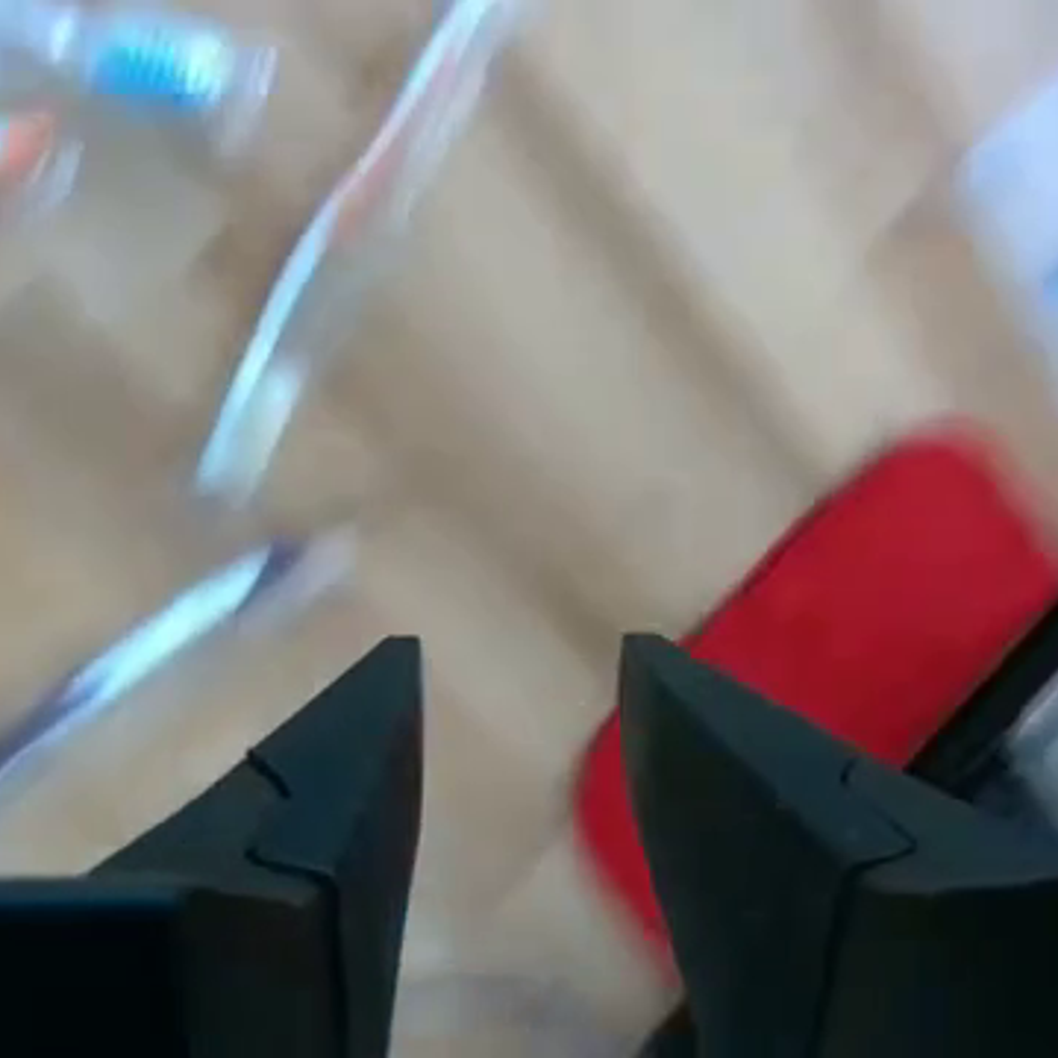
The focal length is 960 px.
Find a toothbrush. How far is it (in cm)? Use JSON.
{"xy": [354, 230], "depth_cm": 23.9}
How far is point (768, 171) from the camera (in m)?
0.273
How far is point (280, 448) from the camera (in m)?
0.248
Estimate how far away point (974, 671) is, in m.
0.325
